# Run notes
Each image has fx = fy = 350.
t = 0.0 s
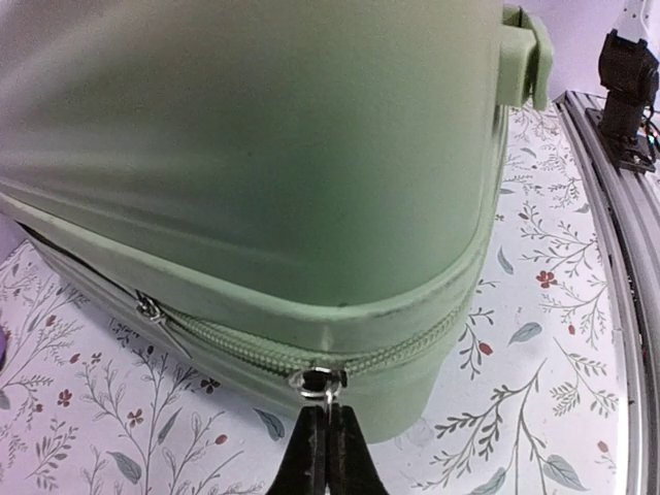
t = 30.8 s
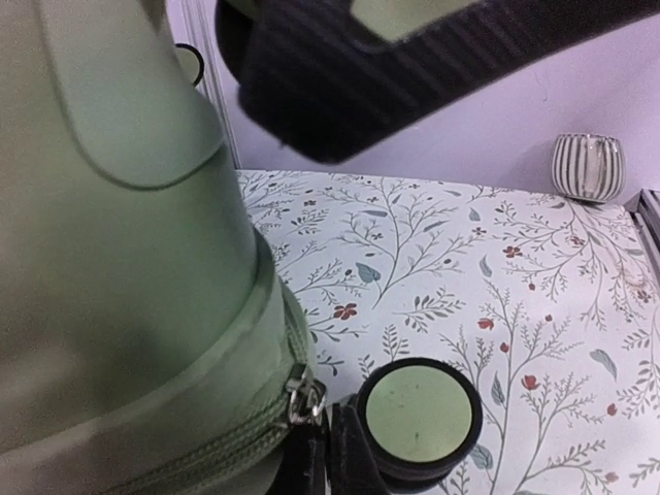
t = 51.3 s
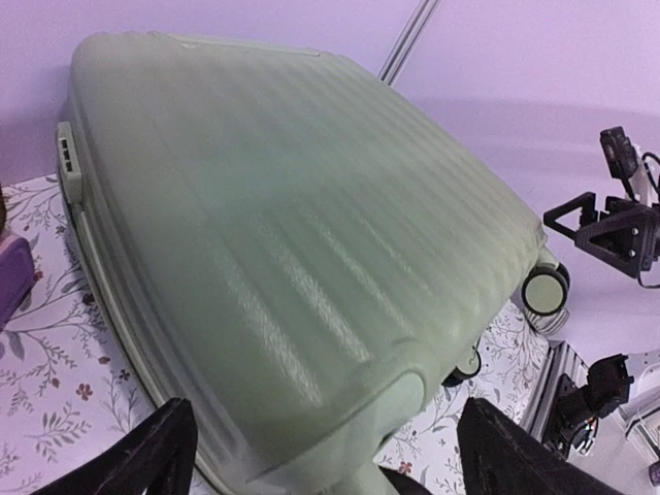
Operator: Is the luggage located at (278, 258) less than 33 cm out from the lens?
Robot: Yep
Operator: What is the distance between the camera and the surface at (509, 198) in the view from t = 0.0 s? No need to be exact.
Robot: About 32 cm
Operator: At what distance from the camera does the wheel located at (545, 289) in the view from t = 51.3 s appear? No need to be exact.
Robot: About 33 cm
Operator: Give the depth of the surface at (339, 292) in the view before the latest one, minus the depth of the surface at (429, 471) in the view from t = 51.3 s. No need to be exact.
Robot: -6 cm
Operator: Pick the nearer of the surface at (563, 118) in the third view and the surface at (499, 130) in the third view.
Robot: The surface at (563, 118) in the third view
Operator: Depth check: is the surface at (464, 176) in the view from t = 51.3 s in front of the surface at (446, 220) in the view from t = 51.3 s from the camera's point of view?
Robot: Nope
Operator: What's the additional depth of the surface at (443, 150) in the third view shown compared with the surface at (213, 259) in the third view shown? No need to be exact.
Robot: About 21 cm
